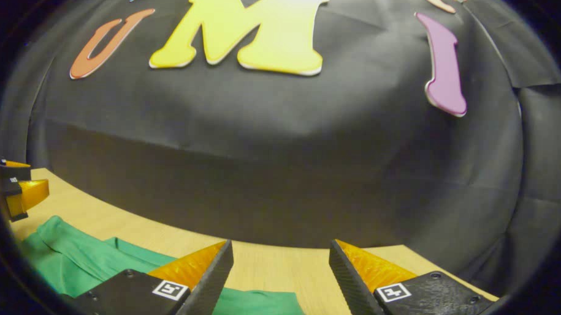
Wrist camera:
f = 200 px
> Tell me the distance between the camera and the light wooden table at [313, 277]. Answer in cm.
25.3
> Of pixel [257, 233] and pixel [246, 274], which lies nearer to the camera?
pixel [246, 274]
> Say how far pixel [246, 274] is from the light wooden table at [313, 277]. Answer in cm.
10.6
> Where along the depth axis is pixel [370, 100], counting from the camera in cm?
28.6
